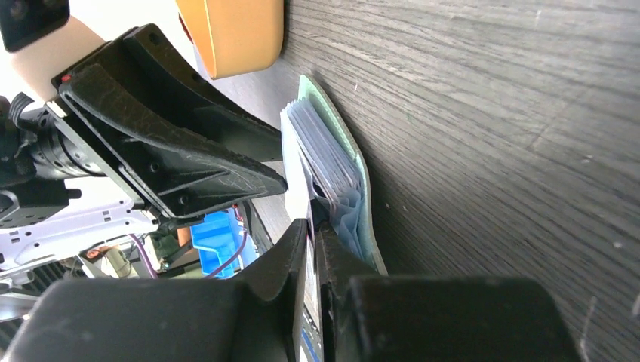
Query: Which is closer to where the photo was taken from, the spot at (472,73) or the spot at (58,184)?
Result: spot at (472,73)
Query: How far back from the lens is the spot at (175,128)? [mm] Digits only.
Result: 182
Query: Compute the depth of the spot at (183,212) in camera coordinates. [mm] Digits only.
Result: 215
Query: Depth reading at the spot at (152,98)? [mm] Digits only.
Result: 205
Query: How far off is the spot at (278,127) from whoever took this picture? [mm] Digits only.
Result: 256
Query: For this image, determine the depth of the spot at (157,99). [mm] Digits only.
Result: 208
